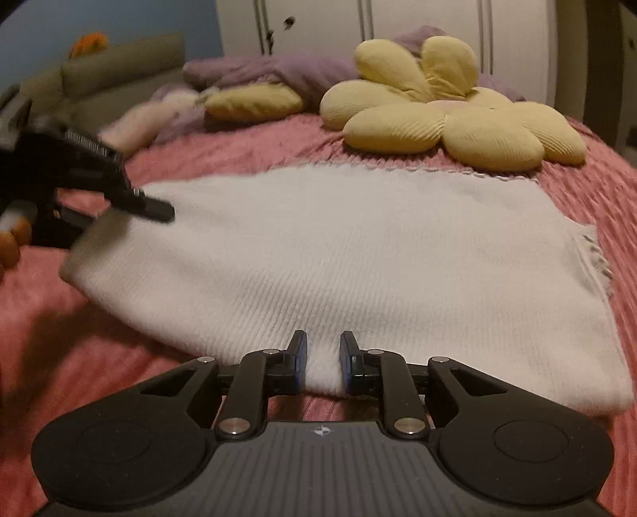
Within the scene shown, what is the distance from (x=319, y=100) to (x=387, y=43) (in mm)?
230

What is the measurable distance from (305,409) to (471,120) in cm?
41.7

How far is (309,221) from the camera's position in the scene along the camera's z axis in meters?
0.213

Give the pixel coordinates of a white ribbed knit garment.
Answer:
(339, 254)

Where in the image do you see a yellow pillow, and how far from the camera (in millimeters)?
[254,101], 645 millimeters

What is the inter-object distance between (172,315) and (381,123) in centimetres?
37.1

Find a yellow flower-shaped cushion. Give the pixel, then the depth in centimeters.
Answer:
[445,115], 40.6 centimeters

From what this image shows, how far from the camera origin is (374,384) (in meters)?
0.091

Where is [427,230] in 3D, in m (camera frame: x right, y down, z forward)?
(0.081, -0.030, 0.219)

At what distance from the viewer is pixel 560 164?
12.88 inches

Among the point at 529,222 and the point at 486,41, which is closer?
the point at 529,222

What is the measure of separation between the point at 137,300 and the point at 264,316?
9.0 cm

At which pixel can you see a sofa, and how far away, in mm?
[119, 80], 1024 mm

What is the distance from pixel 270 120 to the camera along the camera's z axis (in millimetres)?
684

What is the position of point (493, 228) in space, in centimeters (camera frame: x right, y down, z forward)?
(14.1, -3.4, 21.5)

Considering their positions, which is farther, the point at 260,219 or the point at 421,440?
the point at 260,219

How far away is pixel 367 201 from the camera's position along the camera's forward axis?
0.798 ft

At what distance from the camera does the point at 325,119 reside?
20.95 inches

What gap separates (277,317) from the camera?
0.470ft

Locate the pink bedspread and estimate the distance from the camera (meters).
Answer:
[99,377], 0.153 meters

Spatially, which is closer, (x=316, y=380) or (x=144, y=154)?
(x=316, y=380)

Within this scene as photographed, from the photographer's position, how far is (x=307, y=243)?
190mm
